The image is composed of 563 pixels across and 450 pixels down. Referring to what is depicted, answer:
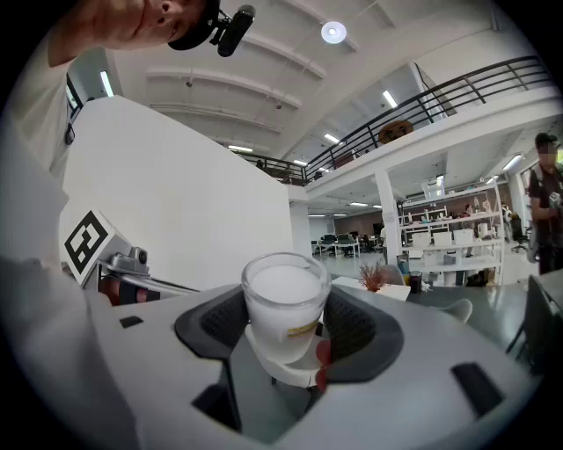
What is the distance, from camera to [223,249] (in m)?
1.377

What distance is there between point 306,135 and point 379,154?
10.562ft

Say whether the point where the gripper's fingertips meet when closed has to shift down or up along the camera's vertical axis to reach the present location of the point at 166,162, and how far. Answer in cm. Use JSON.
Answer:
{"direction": "up", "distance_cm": 72.3}

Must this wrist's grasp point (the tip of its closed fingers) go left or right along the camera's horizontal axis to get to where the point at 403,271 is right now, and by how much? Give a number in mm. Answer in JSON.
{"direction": "right", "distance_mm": 2166}

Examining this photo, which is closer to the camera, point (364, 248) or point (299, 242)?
point (299, 242)

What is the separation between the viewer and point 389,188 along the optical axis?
2.198 metres

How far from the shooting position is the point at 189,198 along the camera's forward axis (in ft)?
4.133

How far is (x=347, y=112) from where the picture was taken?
14.402 ft

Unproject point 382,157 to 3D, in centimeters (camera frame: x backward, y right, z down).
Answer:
(-217.9, 200.3, -129.3)

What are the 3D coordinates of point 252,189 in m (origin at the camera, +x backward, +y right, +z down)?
(-1.751, -0.425, -0.436)

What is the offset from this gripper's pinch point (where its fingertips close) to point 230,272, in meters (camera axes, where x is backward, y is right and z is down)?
(-1.263, -0.587, 0.522)

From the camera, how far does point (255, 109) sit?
437.9 centimetres

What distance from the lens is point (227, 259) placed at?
1.383 metres

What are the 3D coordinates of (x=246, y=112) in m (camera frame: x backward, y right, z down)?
(-4.447, -1.502, -4.494)

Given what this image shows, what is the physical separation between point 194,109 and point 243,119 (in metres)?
2.005

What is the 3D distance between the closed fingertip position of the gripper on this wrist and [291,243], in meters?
1.887

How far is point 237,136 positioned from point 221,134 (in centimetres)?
77.6

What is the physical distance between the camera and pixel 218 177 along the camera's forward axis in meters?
1.505

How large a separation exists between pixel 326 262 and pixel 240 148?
679.8 centimetres

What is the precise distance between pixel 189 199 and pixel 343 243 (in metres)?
6.475

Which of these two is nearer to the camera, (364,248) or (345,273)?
(345,273)

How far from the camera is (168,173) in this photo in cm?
114.4

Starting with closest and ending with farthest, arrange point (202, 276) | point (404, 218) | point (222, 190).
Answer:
1. point (202, 276)
2. point (222, 190)
3. point (404, 218)

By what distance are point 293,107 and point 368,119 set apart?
3366 mm

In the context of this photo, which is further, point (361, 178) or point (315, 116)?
point (315, 116)

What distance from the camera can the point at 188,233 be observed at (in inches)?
46.75

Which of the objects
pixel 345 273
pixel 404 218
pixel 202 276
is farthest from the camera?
pixel 345 273
